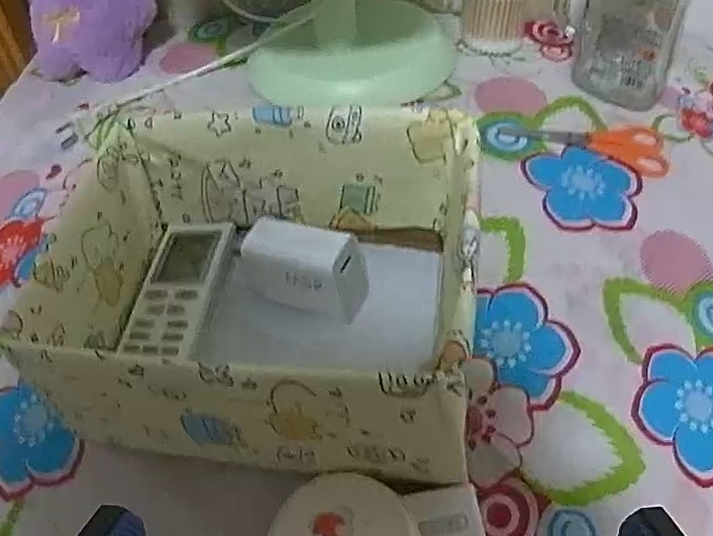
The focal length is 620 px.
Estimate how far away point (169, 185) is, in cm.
34.4
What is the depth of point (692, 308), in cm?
34.3
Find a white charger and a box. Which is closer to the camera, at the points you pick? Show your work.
White charger: pixel (302, 280), depth ≈ 31.5 cm
Box: pixel (285, 420), depth ≈ 23.6 cm
Depths: 23.6 < 31.5
Closer: box
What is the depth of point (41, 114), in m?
0.489
